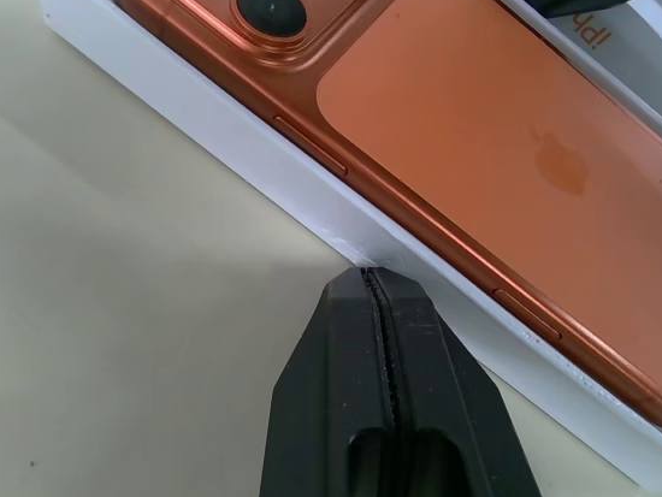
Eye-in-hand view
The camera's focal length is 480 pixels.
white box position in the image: [240, 149]
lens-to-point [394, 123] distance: 8.9 centimeters
